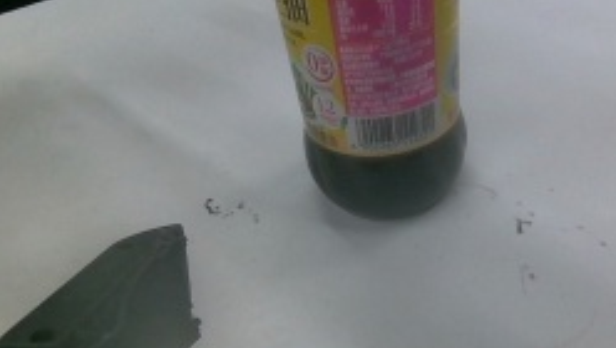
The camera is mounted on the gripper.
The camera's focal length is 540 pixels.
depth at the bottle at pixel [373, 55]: 168 millimetres
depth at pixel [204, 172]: 264 millimetres
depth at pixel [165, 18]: 431 millimetres
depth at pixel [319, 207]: 228 millimetres
